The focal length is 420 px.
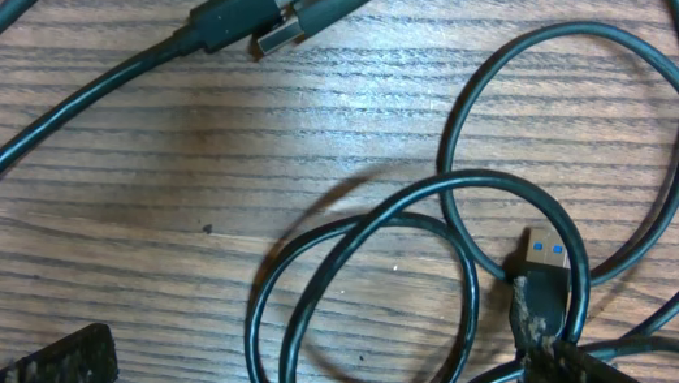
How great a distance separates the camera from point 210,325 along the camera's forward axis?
0.135m

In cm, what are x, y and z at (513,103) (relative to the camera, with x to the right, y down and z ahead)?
(5.7, -2.9, 14.2)

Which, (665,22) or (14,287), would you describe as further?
(665,22)

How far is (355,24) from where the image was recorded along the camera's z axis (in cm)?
12.9

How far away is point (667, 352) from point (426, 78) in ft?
0.479

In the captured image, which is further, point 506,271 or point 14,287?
point 506,271

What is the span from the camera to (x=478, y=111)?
140 mm

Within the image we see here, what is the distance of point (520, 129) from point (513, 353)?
82 mm

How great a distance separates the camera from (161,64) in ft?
0.398

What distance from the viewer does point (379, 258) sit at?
0.465 feet

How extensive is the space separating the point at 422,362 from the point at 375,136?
0.271 ft

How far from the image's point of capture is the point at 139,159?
124mm

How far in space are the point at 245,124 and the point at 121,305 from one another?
2.72 inches

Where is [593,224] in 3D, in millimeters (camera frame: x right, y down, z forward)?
(92, 12, 154)

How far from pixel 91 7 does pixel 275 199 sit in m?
0.075

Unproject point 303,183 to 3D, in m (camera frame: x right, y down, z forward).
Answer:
(-0.011, -0.003, 0.134)

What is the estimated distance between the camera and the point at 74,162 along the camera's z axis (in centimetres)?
12.1

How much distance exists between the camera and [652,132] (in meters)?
0.152

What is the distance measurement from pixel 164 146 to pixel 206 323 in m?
0.058

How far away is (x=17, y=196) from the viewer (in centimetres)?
12.0

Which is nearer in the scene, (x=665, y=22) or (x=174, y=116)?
(x=174, y=116)
